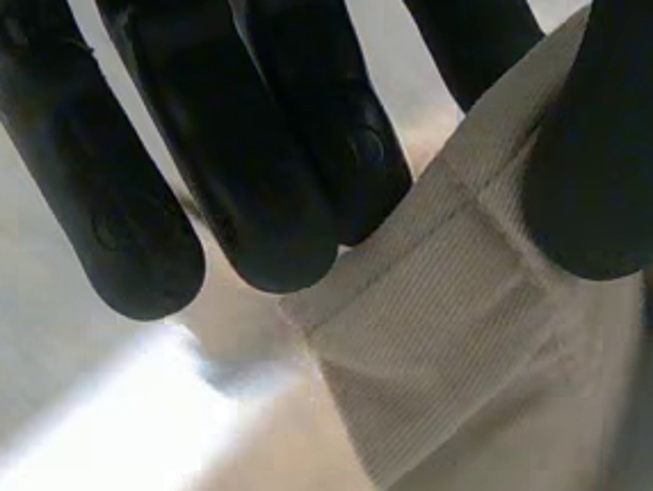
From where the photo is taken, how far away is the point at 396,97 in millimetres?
726

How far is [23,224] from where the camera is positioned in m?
0.63

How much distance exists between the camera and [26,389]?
25.09 inches

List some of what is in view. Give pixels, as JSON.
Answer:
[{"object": "ribbed band", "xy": [444, 323]}]

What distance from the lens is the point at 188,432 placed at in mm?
427

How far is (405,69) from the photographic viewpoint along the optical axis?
2.382 ft

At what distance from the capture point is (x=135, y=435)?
0.47 metres

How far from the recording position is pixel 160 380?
21.24 inches

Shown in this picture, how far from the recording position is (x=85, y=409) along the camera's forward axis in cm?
59.2
